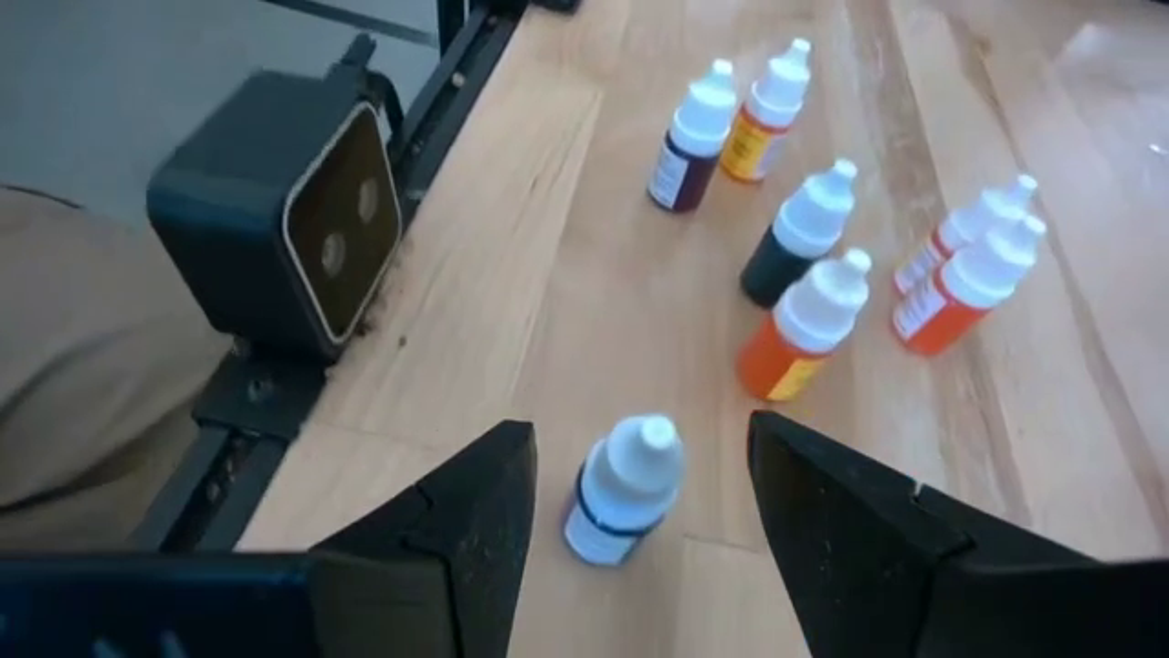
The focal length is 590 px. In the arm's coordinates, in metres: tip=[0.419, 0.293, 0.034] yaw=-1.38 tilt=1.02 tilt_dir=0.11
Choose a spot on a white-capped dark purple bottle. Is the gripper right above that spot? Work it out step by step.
White-capped dark purple bottle: pixel (621, 488)
Spot straight below the gripper: (644, 432)
Error right in the image ≈ -0.004 m
Error up in the image ≈ -0.009 m
Image right, in the arm's axes = (cos(yaw), sin(yaw)) = (cos(-1.38), sin(-1.38)) = (0.190, -0.982)
Image up, in the arm's axes = (-sin(yaw), cos(yaw)) = (0.982, 0.190)
Move = error right * image right + error up * image up = -0.004 * (0.190, -0.982) + (-0.009) * (0.982, 0.190) = (-0.010, 0.002) m
Target = tip + move = (0.419, 0.293) + (-0.010, 0.002) = (0.409, 0.295) m
Distance to move = sqrt((-0.010)^2 + 0.002^2) = 0.010 m
Lined up (within 0.02 m)? 0.010 < 0.02, so yes
